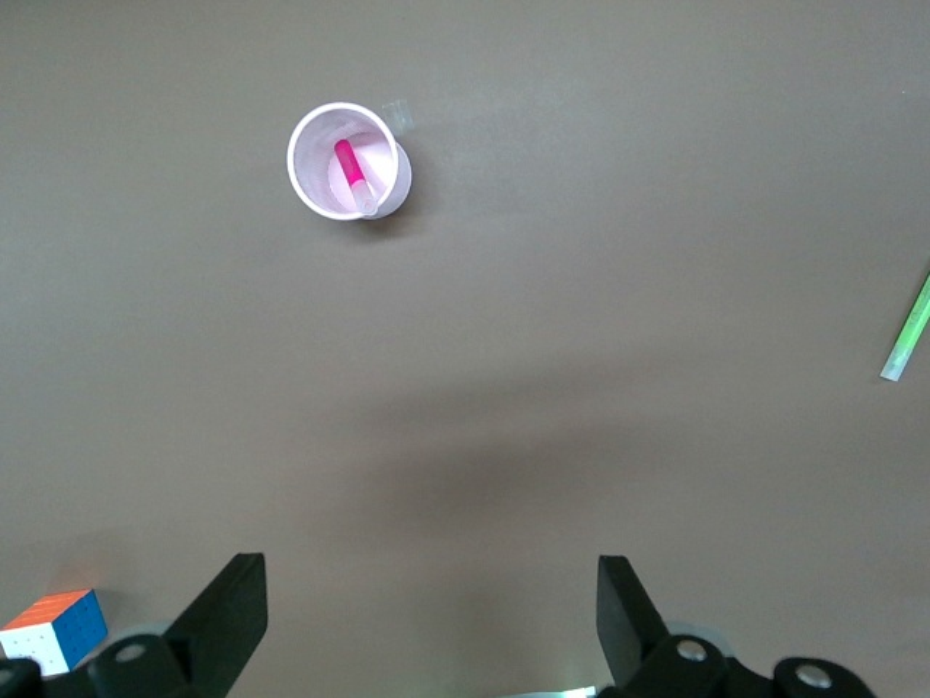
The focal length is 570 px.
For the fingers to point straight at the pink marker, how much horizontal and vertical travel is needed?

Left 8.6 centimeters / up 18.5 centimeters.

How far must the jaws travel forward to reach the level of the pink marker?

31.9 centimeters.

